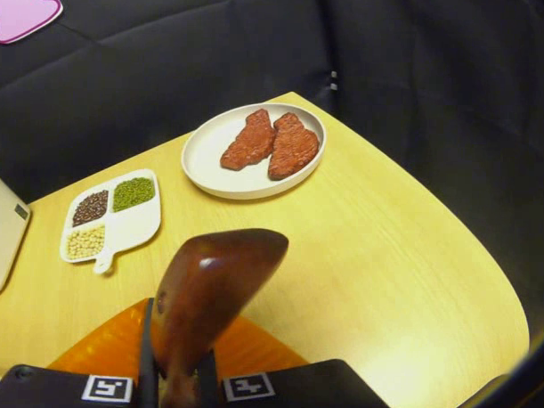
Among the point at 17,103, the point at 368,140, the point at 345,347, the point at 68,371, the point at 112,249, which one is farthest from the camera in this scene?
the point at 368,140

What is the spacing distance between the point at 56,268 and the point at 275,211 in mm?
299

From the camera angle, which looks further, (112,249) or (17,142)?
(17,142)

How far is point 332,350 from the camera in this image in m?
0.201

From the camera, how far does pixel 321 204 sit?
1.013 ft

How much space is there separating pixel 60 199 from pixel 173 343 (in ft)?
1.556

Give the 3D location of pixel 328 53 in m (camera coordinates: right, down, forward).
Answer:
(0.189, -0.440, 0.671)

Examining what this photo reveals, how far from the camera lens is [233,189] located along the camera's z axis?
335 millimetres

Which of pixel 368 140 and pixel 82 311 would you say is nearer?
pixel 82 311

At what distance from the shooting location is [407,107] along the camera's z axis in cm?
62.9

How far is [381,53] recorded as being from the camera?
571 mm

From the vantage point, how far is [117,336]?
91 millimetres

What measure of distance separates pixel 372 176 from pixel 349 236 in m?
0.093

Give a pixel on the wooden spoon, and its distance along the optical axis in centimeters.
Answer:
[208,294], 6.8 centimeters

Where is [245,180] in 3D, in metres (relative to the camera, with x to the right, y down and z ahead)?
(-0.032, -0.032, 0.346)

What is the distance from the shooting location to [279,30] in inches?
21.98

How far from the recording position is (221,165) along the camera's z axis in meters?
0.376

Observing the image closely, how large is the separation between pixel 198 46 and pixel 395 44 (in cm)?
46.1
